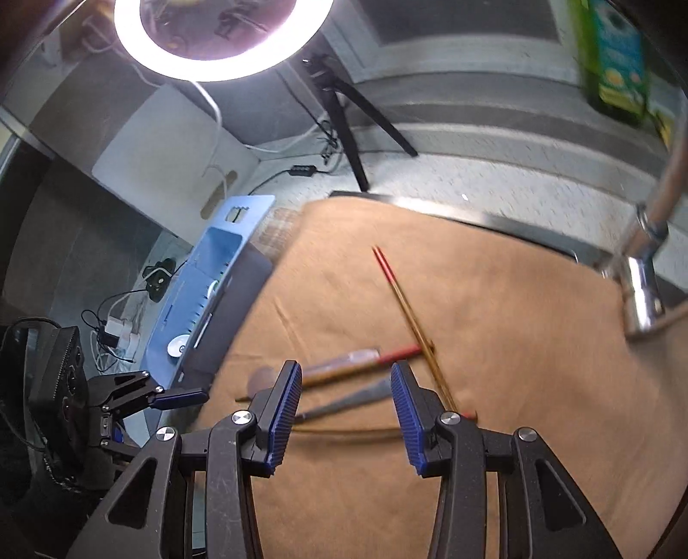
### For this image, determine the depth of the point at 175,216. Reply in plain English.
It's roughly 50.2 centimeters from the lens.

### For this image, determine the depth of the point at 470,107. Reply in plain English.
It's roughly 23.3 centimeters from the lens.

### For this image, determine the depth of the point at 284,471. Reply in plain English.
It's roughly 21.0 centimeters from the lens.

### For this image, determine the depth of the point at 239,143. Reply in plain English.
It's roughly 54.6 centimeters from the lens.

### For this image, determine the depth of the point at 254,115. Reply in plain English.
It's roughly 43.8 centimeters from the lens.

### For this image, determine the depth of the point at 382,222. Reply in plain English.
It's roughly 26.8 centimeters from the lens.

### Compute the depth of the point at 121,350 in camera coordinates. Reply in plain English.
56.0 centimeters, roughly.

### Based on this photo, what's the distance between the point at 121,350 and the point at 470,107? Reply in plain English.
Around 94.9 centimeters, point to point.

